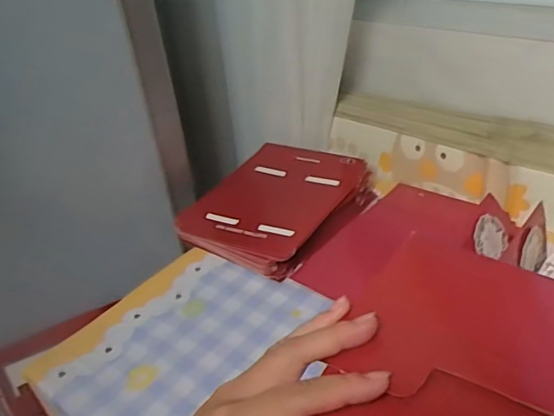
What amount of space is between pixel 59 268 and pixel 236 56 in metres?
0.520

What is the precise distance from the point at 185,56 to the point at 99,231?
366 mm

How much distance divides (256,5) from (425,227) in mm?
437

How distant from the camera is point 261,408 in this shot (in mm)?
276

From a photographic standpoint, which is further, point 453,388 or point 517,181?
point 517,181

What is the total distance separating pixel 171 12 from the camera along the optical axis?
3.145 ft

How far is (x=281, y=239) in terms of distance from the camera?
0.755m

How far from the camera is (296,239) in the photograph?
0.739 metres

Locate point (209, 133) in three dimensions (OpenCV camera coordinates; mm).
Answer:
(-140, -154, 1162)

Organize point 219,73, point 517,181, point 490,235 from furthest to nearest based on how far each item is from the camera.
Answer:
1. point 219,73
2. point 517,181
3. point 490,235

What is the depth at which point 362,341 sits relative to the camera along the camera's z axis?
0.307m

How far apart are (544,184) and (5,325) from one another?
1024mm

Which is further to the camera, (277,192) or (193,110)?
(193,110)

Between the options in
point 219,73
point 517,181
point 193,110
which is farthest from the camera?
point 193,110

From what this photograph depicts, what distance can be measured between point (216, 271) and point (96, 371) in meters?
0.201

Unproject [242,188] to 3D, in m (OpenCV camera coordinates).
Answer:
(-0.053, -0.030, 0.860)

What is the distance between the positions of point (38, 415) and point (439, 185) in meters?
0.711

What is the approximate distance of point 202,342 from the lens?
2.216 ft

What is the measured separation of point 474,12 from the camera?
36.05 inches

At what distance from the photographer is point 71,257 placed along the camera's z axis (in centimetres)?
105.5

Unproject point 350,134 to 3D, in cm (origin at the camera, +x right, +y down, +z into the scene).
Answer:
(12.3, -12.3, 93.3)

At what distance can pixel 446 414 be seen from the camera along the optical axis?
27.9cm

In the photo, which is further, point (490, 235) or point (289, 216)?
point (289, 216)
